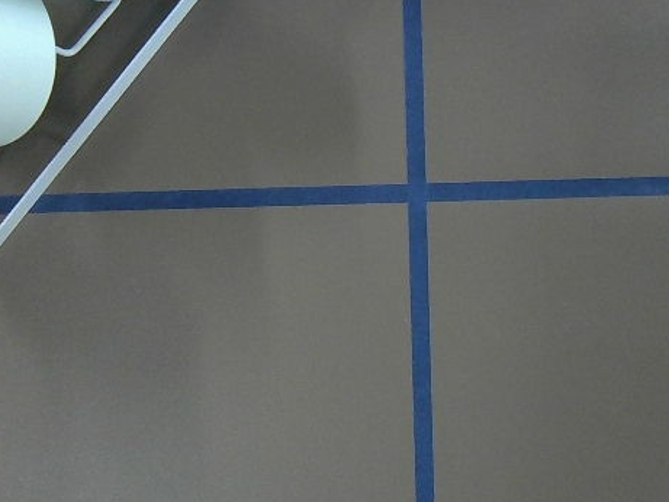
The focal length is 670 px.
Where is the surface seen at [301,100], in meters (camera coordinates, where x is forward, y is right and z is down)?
(0.357, -0.018, -0.080)

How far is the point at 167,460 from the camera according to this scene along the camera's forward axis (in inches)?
14.51

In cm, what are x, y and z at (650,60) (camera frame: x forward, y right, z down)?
(34.5, 16.5, -10.0)

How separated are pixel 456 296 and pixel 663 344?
11.2 cm

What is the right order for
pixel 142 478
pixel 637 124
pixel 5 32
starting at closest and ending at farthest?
pixel 5 32 < pixel 637 124 < pixel 142 478

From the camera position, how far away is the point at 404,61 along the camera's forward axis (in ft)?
1.157

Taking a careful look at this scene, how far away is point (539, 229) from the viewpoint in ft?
1.155

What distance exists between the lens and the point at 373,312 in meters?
0.359

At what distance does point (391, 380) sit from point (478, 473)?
0.221 ft

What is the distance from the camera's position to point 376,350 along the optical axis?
1.180ft

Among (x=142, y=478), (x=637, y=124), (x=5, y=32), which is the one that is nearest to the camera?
(x=5, y=32)

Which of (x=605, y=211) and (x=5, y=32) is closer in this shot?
(x=5, y=32)

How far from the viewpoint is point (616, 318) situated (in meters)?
0.352

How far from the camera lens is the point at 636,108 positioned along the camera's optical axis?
13.65 inches

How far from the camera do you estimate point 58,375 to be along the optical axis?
0.370 m

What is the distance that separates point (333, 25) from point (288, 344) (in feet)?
0.561

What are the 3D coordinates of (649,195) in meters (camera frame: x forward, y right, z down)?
(0.348, 0.165, -0.029)

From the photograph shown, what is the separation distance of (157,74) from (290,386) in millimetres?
181

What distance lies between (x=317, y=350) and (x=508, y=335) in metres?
0.102

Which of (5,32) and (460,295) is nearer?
(5,32)

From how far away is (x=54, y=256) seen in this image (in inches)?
14.47

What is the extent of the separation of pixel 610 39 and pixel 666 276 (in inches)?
5.02
